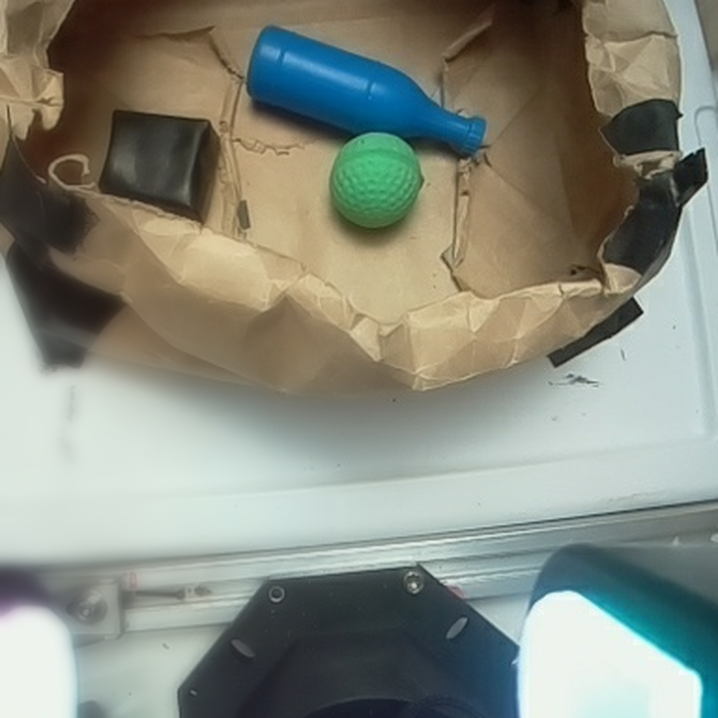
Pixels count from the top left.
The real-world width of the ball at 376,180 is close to 4.0cm.
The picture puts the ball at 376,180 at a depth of 26.1cm.
